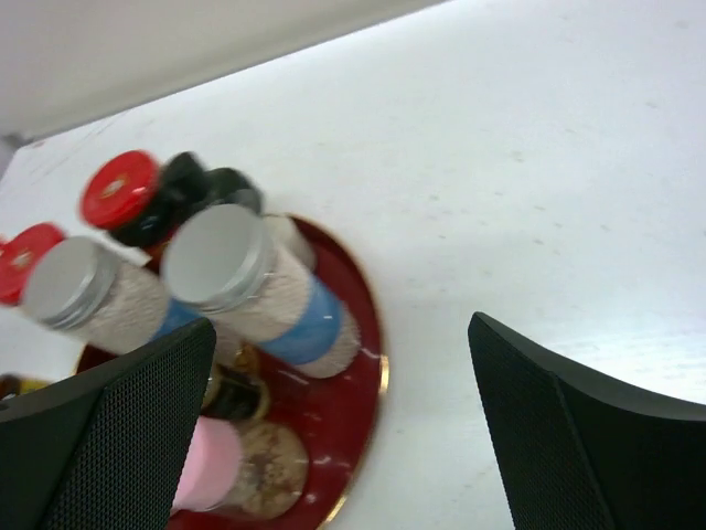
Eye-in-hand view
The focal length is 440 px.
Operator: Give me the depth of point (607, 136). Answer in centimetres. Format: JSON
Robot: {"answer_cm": 34.1}
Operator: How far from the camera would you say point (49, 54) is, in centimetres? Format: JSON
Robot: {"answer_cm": 61.5}
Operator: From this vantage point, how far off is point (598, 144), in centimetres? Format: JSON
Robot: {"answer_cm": 34.1}
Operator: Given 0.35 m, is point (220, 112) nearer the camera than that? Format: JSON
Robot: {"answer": false}
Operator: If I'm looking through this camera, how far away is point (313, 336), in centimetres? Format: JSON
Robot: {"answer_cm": 27.1}
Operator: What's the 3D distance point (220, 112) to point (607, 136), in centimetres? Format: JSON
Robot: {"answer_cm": 43.7}
